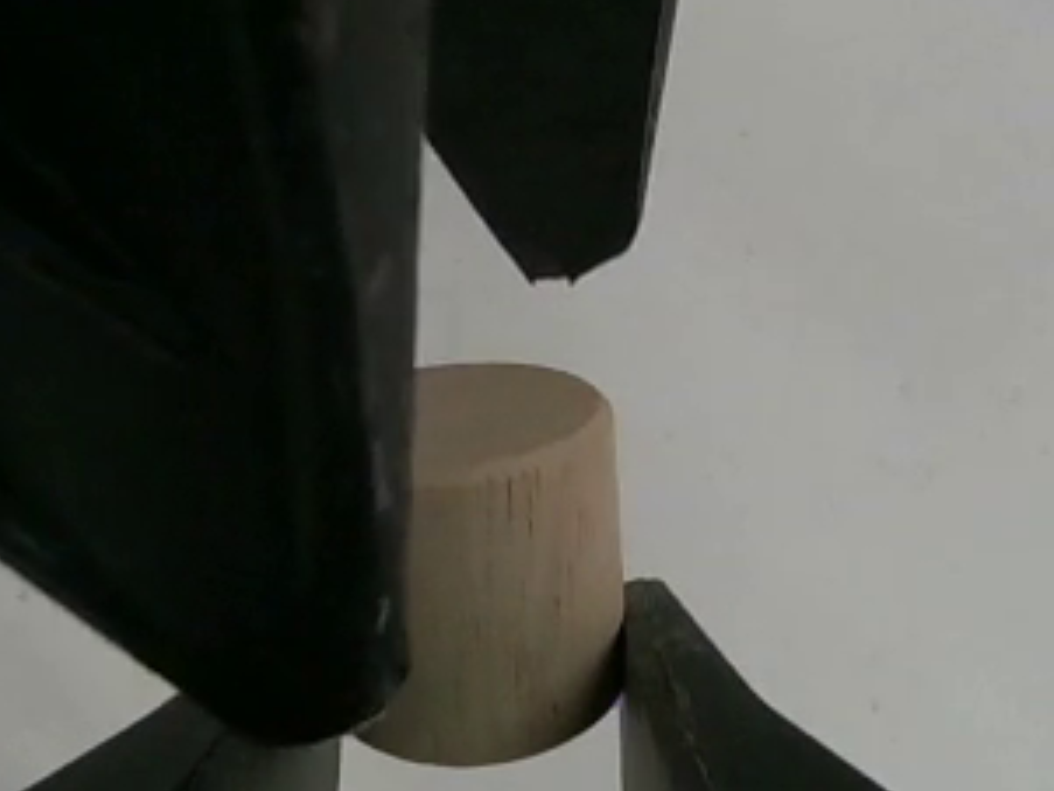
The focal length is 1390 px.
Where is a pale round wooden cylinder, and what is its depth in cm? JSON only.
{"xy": [512, 533], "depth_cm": 11.7}
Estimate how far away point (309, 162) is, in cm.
6.3
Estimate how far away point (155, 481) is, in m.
0.080
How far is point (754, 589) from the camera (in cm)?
38.0
